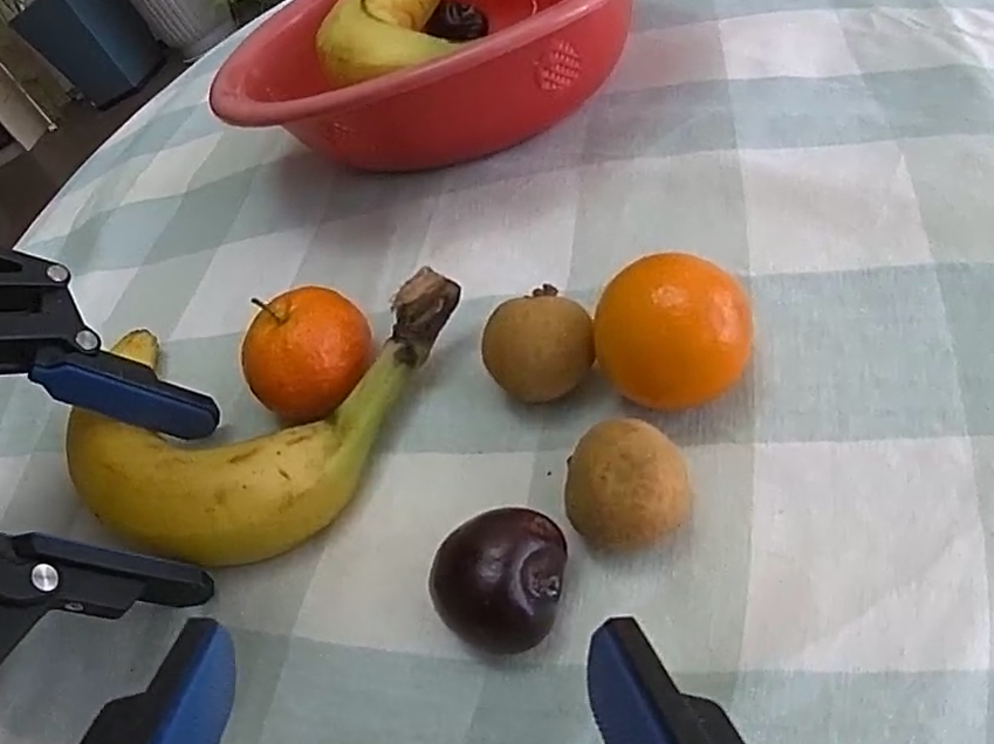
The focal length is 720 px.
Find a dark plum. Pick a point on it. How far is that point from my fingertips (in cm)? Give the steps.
Where the fingertips would meet: pixel (412, 646), depth ~ 12.9 cm
Dark plum: pixel (499, 579), depth ~ 13.7 cm
Ahead = object depth - fingertip depth = 13.7 - 12.9 = 0.8 cm
Right of the fingertips ~ 1.7 cm
Down from the fingertips ~ -1.1 cm
Total distance = sqrt(ahead**2 + right**2 + down**2) = sqrt(0.8**2 + 1.7**2 + (-1.1)**2) = 2.2 cm
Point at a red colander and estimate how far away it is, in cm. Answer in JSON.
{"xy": [464, 129], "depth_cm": 22.5}
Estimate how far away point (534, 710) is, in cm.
13.8
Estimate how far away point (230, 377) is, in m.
0.24
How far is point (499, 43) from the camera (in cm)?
18.2
